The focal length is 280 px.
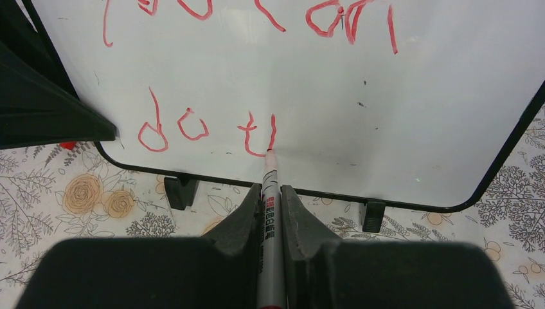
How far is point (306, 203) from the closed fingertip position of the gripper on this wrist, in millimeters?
98

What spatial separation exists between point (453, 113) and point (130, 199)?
0.27 metres

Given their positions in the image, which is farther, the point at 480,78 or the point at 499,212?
the point at 499,212

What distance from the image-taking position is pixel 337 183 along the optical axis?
0.688ft

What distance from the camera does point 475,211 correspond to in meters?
0.23

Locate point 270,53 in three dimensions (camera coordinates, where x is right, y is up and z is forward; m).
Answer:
(-0.003, 0.060, 0.160)

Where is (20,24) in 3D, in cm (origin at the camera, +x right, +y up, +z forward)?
(-16.7, 8.7, 18.0)

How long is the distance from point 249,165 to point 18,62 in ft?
0.52

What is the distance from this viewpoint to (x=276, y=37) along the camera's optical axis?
0.503 feet

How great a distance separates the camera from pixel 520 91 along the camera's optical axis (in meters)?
0.15

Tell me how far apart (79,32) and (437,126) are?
0.23m

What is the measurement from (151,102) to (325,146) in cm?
12.6

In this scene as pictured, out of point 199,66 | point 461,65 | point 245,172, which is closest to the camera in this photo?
point 461,65

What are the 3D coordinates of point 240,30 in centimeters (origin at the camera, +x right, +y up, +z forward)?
(-2.0, 7.1, 15.5)

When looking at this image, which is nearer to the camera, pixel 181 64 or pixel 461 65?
pixel 461 65

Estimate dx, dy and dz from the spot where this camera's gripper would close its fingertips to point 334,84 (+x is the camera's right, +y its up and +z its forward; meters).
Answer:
(0.036, 0.062, 0.015)

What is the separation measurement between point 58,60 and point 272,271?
0.677 feet

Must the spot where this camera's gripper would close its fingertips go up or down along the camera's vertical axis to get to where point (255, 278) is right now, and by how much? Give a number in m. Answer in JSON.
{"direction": "down", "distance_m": 0.020}

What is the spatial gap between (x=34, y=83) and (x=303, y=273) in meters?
0.21

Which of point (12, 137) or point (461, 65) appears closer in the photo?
point (461, 65)

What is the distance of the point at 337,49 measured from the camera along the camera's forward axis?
5.98 inches

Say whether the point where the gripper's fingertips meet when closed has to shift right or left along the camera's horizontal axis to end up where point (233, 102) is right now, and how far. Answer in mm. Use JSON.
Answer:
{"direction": "left", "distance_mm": 27}

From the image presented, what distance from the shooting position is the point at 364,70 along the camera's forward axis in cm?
15.6

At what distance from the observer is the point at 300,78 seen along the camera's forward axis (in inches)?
6.52

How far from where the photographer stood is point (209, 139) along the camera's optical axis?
206 mm

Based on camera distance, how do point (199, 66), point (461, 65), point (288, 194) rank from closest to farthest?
1. point (288, 194)
2. point (461, 65)
3. point (199, 66)

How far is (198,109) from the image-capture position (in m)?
0.19
